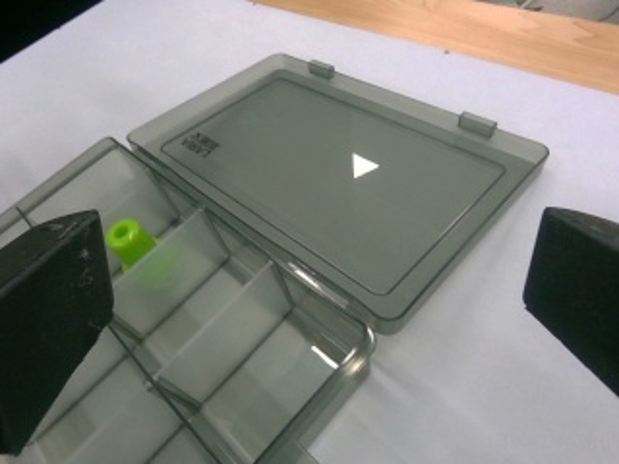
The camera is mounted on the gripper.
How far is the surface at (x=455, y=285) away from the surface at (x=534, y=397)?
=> About 5.4cm.
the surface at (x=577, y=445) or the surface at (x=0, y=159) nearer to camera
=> The surface at (x=577, y=445).
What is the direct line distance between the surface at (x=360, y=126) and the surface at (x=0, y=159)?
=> About 28.7cm.
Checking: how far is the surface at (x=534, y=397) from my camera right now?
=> About 16.3cm.
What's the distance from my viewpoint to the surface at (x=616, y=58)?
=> About 29.3cm.
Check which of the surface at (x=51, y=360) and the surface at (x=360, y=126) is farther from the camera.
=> The surface at (x=360, y=126).
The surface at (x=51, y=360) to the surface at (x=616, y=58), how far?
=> About 36.4cm.
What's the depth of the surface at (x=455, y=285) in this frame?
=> About 19.5cm.
